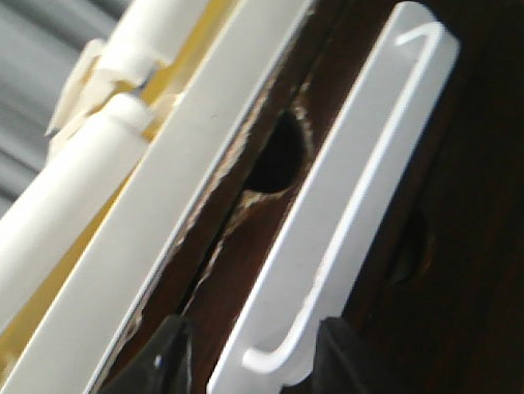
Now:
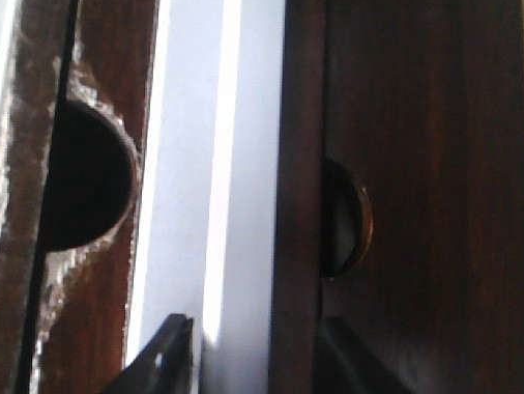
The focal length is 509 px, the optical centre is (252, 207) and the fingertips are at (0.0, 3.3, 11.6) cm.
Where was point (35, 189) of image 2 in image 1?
[255, 152]
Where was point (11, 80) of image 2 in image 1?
[268, 89]
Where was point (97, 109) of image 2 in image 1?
[301, 122]
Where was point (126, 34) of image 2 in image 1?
[333, 86]
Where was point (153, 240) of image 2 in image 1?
[303, 207]
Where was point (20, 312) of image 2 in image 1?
[223, 212]
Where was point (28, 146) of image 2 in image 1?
[261, 127]
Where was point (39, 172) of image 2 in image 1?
[260, 144]
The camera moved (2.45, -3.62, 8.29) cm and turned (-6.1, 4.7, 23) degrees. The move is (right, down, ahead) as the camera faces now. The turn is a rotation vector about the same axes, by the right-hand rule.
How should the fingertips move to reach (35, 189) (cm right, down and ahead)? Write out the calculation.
Match in image 1: (255, 152)
Lens distortion: small
Without the rotation = (255, 152) rotated by (6.1, -4.7, -23) degrees = (181, 109)
Parallax in x = 181 − 35 = 146 px
Pixels from centre = 181 − 252 = -71 px
Depth = (focal length × move right − pixels from centre × move ahead) / parallax = (509 × 2.45 − (-71) × 8.29) / 146 = (1247.05 − (-588.59)) / 146 = 1835.64 / 146 = 12.6 cm
Right of the camera = (x − centre x) × depth / focal length = (35 − 252) × 12.6 / 509 = -5.4 cm
Down from the camera = (y − centre y) × depth / focal length = (189 − 207) × 12.6 / 509 = -0.4 cm
From the fingertips = (right, down, depth) − fingertips = (-5.4, -0.4, 12.6) − (0.0, 3.3, 11.6) = (-5.4, -3.7, 1.0) cm
If I closed now, would that point be between the fingertips? no
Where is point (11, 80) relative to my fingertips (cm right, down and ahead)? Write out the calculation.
Match in image 1: (268, 89)
Lens distortion: small
Without the rotation = (268, 89) rotated by (6.1, -4.7, -23) degrees = (167, 43)
Parallax in x = 167 − 11 = 156 px
Pixels from centre = 167 − 252 = -85 px
Depth = (focal length × move right − pixels from centre × move ahead) / parallax = (509 × 2.45 − (-85) × 8.29) / 156 = (1247.05 − (-704.65)) / 156 = 1951.7 / 156 = 12.5 cm
Right of the camera = (x − centre x) × depth / focal length = (11 − 252) × 12.5 / 509 = -5.9 cm
Down from the camera = (y − centre y) × depth / focal length = (80 − 207) × 12.5 / 509 = -3.1 cm
From the fingertips = (right, down, depth) − fingertips = (-5.9, -3.1, 12.5) − (0.0, 3.3, 11.6) = (-5.9, -6.4, 0.9) cm
If I closed now, would that point be between the fingertips? no
